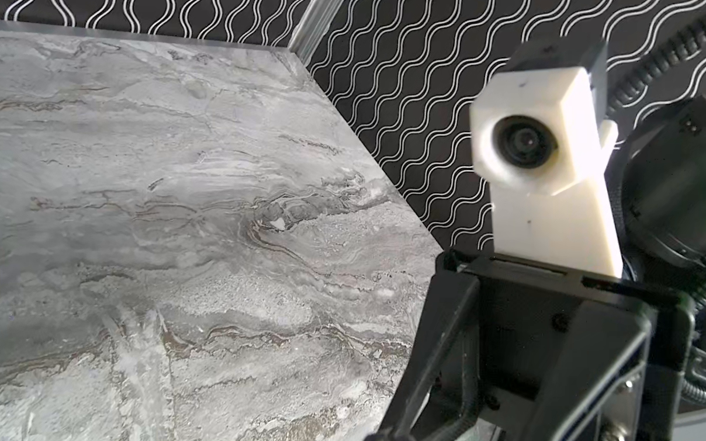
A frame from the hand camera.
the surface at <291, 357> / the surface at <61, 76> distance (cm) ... 38.4
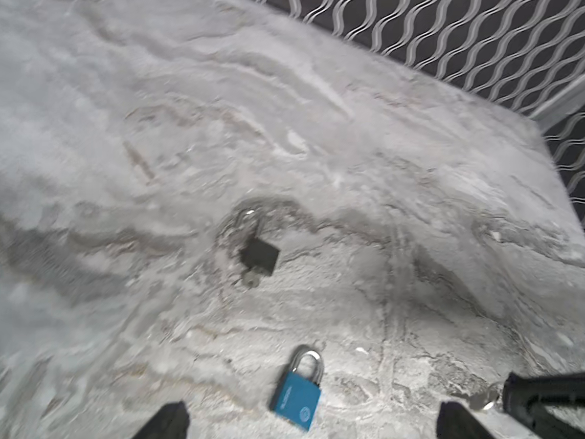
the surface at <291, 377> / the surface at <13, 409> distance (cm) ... 19.4
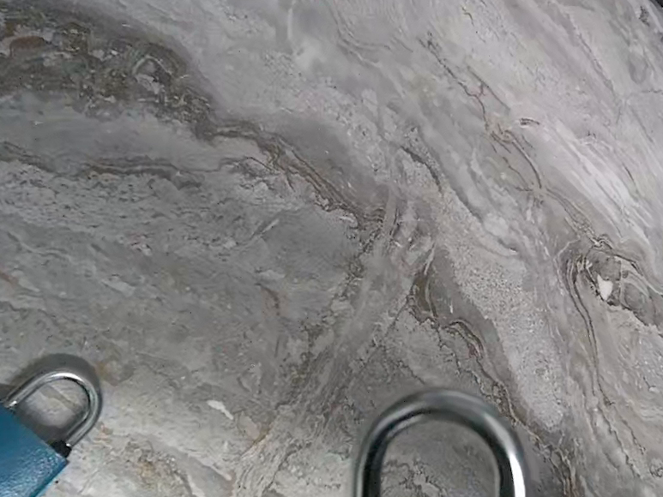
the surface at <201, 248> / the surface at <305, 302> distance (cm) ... 6.1
